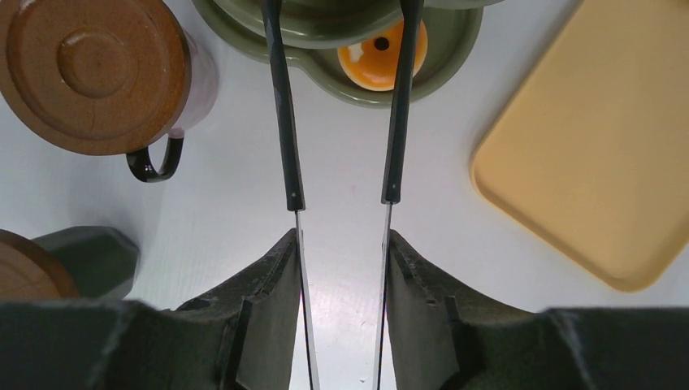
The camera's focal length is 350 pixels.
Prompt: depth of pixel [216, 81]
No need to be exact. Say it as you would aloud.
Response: two hundred ninety-three millimetres

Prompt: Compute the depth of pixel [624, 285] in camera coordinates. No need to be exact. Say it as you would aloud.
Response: three hundred forty-four millimetres

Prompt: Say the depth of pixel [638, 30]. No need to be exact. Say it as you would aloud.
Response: three hundred five millimetres

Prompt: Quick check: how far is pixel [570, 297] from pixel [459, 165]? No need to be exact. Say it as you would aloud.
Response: one hundred seventy-nine millimetres

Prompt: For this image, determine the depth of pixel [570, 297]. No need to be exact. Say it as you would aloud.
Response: three hundred forty-seven millimetres

